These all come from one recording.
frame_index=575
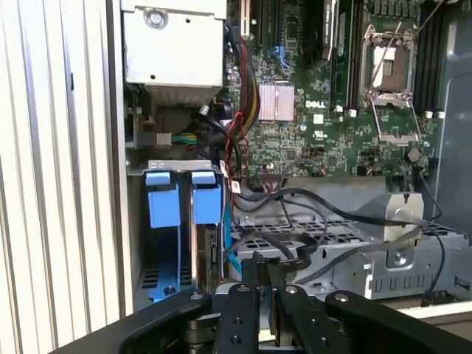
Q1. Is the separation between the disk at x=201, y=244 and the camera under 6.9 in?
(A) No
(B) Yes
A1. A

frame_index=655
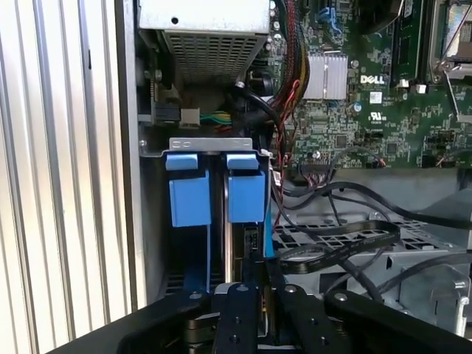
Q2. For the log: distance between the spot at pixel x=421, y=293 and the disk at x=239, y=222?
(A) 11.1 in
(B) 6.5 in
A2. B

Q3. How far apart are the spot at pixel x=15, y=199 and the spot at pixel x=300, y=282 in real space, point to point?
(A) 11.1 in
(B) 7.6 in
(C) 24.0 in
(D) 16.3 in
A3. A

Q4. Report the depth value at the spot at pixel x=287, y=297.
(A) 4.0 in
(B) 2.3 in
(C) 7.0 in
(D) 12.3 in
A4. A

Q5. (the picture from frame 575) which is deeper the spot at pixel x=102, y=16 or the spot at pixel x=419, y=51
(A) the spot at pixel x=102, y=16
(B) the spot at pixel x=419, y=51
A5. B

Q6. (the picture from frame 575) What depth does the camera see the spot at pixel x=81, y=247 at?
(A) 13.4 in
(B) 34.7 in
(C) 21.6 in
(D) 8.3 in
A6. A

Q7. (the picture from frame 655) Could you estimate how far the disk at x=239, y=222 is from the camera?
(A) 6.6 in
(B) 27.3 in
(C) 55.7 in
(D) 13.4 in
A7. A

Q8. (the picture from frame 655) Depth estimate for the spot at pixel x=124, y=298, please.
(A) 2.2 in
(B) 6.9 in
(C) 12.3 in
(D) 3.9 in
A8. C

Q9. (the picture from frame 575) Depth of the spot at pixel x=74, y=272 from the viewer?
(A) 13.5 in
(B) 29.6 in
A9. A

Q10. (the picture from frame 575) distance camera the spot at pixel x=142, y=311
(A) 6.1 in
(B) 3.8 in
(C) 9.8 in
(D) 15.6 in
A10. B

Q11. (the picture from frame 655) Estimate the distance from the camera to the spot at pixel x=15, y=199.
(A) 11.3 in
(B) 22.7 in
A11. A

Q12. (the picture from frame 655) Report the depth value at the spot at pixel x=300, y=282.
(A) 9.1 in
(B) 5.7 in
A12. A

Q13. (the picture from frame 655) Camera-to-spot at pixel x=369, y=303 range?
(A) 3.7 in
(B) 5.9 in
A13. A

